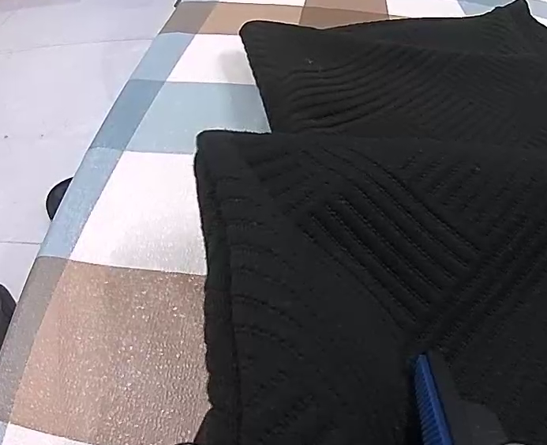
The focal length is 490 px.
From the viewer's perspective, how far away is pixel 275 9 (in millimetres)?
370

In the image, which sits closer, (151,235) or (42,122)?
(151,235)

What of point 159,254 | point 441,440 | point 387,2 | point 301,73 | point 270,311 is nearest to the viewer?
point 441,440

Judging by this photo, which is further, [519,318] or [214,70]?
[214,70]

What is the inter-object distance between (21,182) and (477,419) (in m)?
1.184

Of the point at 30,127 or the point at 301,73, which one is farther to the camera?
the point at 30,127

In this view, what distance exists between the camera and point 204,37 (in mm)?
328

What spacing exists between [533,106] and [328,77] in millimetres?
120

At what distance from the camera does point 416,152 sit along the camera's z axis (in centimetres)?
16.7

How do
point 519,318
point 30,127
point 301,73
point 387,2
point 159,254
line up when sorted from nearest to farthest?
1. point 519,318
2. point 159,254
3. point 301,73
4. point 387,2
5. point 30,127

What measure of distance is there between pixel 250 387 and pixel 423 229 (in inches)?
3.45

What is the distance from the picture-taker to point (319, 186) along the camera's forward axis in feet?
0.523

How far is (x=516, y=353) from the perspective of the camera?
133 mm

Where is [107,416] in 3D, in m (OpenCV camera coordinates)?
(-0.054, 0.060, 0.140)

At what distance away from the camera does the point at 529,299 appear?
14.1 cm

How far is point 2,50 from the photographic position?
1628 millimetres

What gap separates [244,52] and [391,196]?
194 millimetres

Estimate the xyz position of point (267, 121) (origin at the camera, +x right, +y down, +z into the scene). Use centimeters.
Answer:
(-0.4, -5.2, 24.9)

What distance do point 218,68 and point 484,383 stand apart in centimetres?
23.9

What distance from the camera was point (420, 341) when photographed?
13.3cm

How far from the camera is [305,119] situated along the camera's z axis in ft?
0.762

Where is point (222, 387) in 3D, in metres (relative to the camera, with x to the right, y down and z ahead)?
(-0.010, 0.031, 0.088)

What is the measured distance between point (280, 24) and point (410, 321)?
234mm
